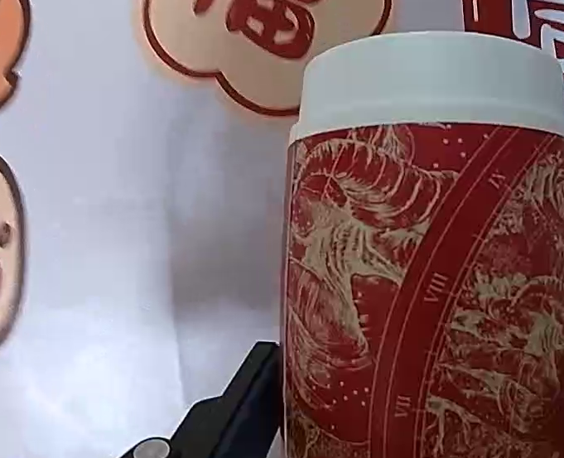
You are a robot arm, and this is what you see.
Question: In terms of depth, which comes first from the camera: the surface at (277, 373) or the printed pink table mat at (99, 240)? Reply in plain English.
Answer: The surface at (277, 373) is closer.

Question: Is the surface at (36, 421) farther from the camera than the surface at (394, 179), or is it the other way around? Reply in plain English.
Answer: The surface at (36, 421) is the farther one.

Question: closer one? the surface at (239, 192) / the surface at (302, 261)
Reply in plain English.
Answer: The surface at (302, 261), it seems.

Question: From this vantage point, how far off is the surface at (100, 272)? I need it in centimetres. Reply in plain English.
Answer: Roughly 15.6 cm.

